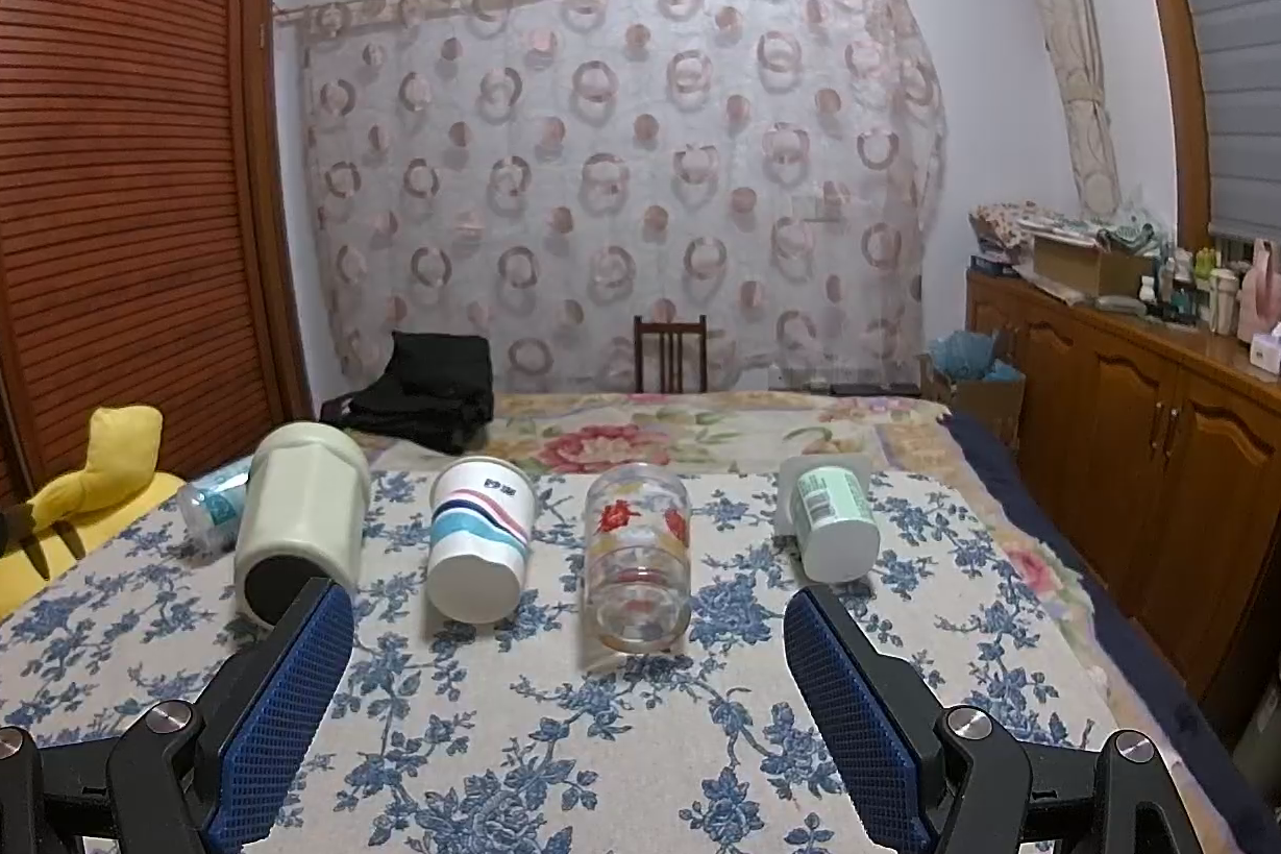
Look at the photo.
the striped paper cup at pixel column 479, row 542 width across - 5.5 centimetres
the floral bedspread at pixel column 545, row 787 camera depth - 22.8 centimetres
dist the small green cup at pixel column 832, row 518 to the big cream flask at pixel column 302, row 521 - 28.9 centimetres
